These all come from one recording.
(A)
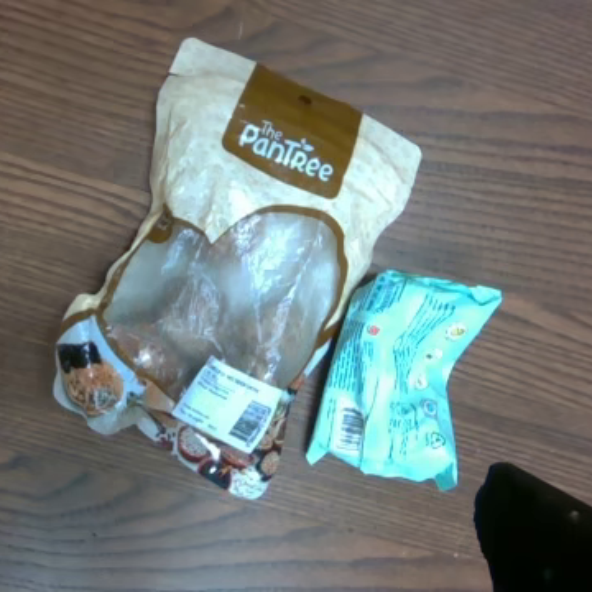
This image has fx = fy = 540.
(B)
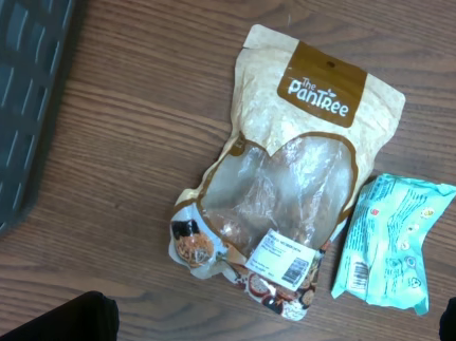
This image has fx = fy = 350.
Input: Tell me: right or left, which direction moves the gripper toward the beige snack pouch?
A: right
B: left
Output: A
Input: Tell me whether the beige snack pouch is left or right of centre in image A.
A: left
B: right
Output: A
